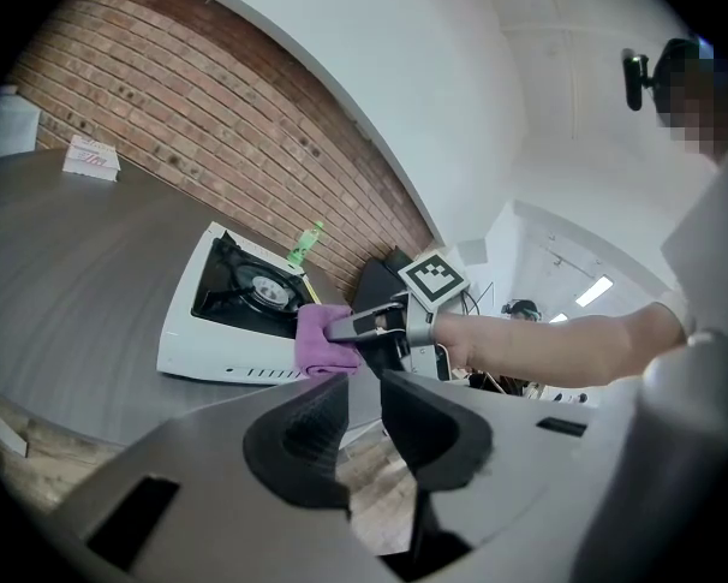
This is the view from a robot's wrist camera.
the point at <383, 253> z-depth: 47.8 in
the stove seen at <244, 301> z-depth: 8.4 in
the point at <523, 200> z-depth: 42.9 in
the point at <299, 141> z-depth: 23.5 in
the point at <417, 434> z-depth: 3.0 in
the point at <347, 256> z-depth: 42.2 in
